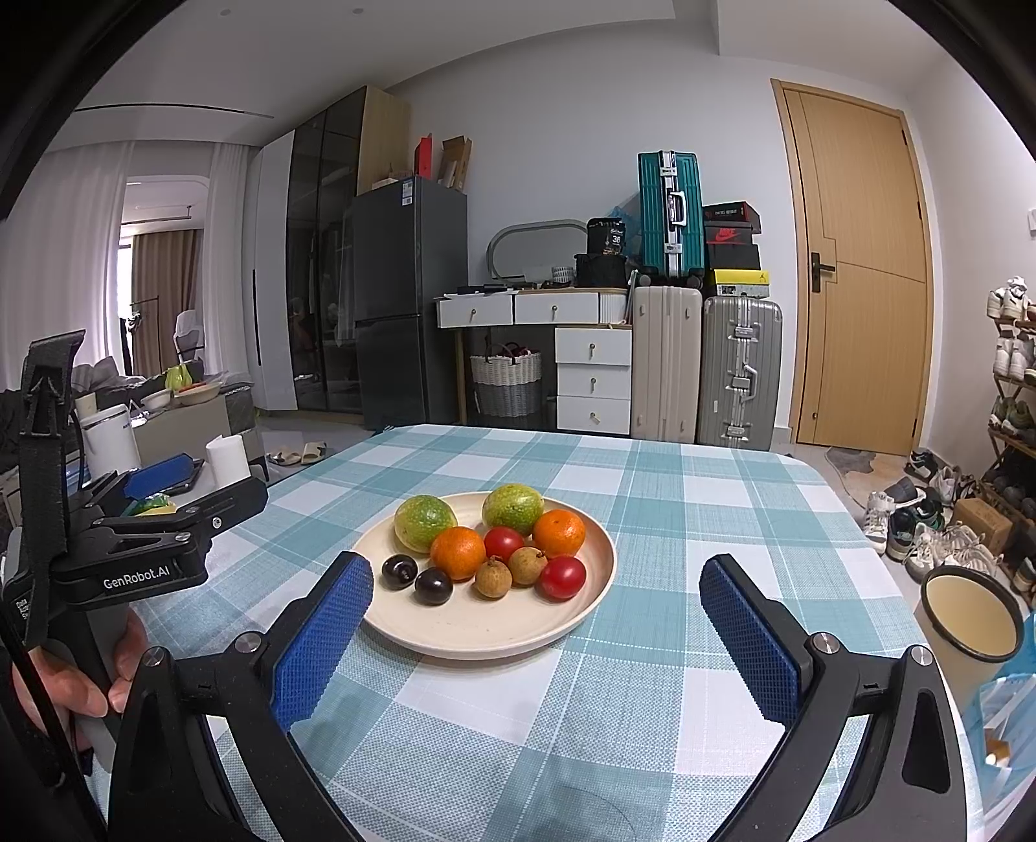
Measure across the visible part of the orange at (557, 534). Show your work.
Physical size ≈ 4.0 cm
Edge pixels: (532, 534), (585, 534)
Apparent size = 585 - 532 = 53 px
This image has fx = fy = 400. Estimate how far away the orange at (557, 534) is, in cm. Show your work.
Depth = focal length · physical size / apparent size = 400 · 4.0 / 53 = 30.2 cm
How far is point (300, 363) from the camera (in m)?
2.482
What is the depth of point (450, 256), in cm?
204.9
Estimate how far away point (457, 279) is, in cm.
215.0
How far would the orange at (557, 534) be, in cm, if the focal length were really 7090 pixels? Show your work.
Depth = focal length · physical size / apparent size = 7090 · 4.0 / 53 = 535.1 cm
